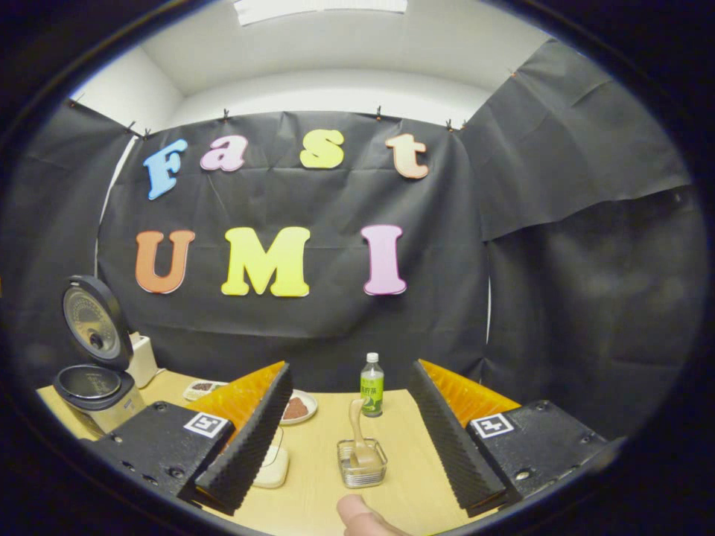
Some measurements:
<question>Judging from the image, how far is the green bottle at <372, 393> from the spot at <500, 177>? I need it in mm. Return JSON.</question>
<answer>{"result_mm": 1000}</answer>
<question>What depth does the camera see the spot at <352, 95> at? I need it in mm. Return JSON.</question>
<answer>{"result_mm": 1034}</answer>
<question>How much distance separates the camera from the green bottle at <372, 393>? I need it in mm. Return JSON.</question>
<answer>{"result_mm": 544}</answer>
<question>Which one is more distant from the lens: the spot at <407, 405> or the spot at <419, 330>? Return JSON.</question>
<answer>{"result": "spot at <419, 330>"}</answer>
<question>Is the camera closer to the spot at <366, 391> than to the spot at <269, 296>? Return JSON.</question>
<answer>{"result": true}</answer>
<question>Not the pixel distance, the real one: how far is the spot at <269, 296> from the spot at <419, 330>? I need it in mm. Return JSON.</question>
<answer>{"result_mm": 596}</answer>
